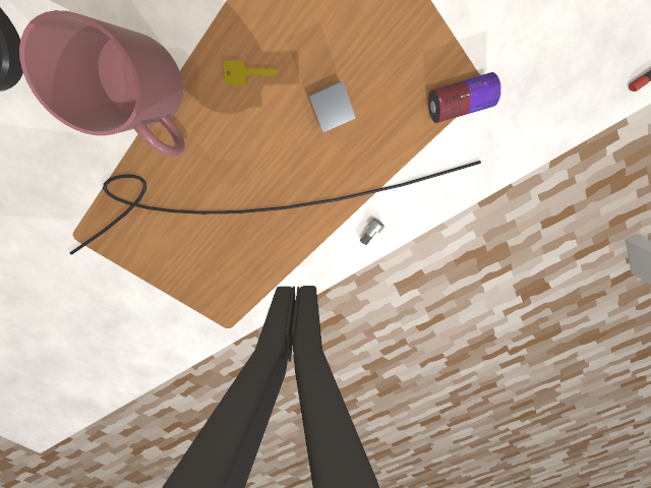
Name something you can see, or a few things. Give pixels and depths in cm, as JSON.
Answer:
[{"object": "block", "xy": [332, 106], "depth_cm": 28.9}, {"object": "mug", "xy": [102, 77], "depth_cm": 29.4}, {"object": "key", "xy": [242, 72], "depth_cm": 29.9}, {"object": "battery", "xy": [464, 97], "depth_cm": 29.4}, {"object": "bolt", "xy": [371, 231], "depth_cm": 37.9}]

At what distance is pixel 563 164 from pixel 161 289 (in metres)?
1.545

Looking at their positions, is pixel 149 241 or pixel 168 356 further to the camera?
pixel 168 356

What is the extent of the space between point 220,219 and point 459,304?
1526mm

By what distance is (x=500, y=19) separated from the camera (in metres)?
0.293

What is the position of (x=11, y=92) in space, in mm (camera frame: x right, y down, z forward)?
(-316, -153, 299)

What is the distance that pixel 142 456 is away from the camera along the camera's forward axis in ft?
6.898

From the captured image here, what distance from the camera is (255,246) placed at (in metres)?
0.397

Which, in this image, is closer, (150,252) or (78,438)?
(150,252)

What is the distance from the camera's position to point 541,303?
1.621m

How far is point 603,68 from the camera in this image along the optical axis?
319 mm

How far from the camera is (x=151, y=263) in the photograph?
40.1 centimetres

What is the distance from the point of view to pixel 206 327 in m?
0.459

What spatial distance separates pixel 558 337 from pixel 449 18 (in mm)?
2077

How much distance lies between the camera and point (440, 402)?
6.526 feet

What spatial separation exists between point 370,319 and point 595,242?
1.164 meters

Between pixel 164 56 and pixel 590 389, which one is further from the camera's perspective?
pixel 590 389

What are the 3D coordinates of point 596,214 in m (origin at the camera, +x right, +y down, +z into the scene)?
(1.257, -0.139, 1.377)
